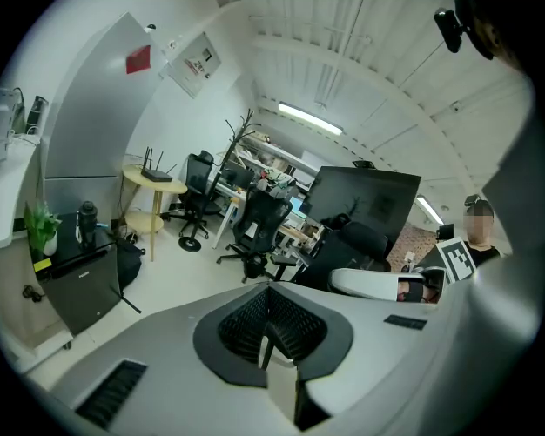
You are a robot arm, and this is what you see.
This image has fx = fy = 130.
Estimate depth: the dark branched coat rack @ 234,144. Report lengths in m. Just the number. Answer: 1.27
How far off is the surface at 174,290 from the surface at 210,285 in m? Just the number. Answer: 0.35
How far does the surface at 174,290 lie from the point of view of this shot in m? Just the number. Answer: 0.87
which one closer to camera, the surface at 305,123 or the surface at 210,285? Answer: surface at 210,285
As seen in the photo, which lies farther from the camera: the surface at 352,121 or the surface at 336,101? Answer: surface at 352,121
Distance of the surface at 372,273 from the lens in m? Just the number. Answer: 0.12
